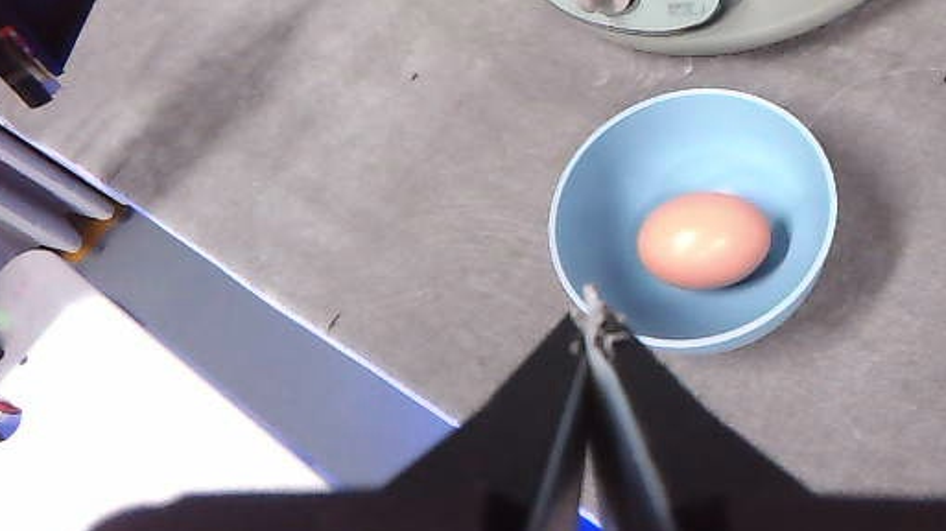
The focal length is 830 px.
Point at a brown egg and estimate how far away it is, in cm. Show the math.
Position in the image: (705, 242)
Edge pixels: (637, 241), (771, 241)
Size in the image = 771 - 637 = 134 px
Actual size ≈ 5.8 cm
Depth = focal length * actual size / size in the image = 830 * 5.8 / 134 = 35.9 cm
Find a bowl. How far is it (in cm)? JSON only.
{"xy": [594, 163], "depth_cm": 38.1}
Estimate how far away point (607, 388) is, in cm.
10.4
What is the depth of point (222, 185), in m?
0.513
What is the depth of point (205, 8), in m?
0.613
